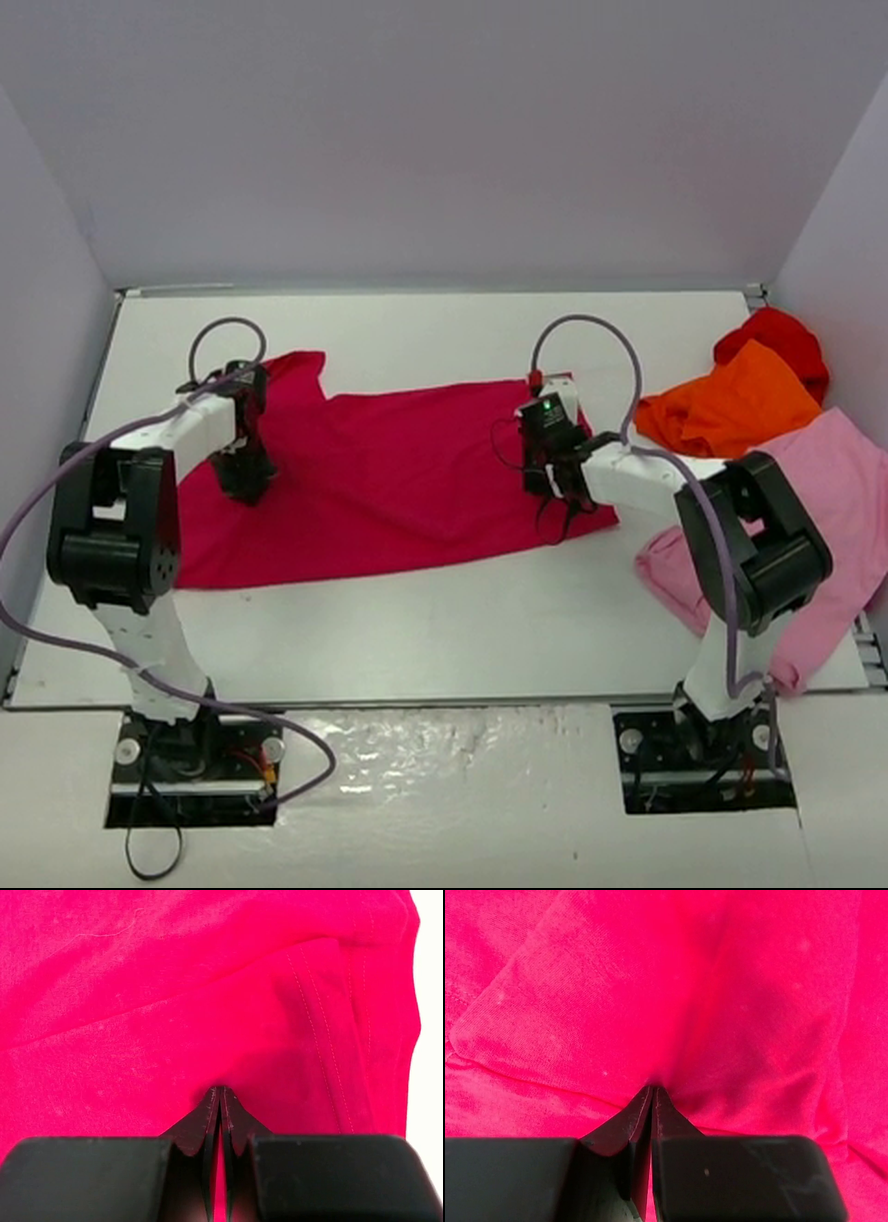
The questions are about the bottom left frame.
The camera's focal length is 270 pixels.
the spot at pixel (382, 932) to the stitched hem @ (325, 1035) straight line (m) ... 0.053
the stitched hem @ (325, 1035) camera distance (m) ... 0.131
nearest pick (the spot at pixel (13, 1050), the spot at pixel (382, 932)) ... spot at pixel (382, 932)
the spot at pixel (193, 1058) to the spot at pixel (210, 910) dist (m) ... 0.072
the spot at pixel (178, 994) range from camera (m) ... 0.137
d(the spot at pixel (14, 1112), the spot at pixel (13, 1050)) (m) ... 0.035
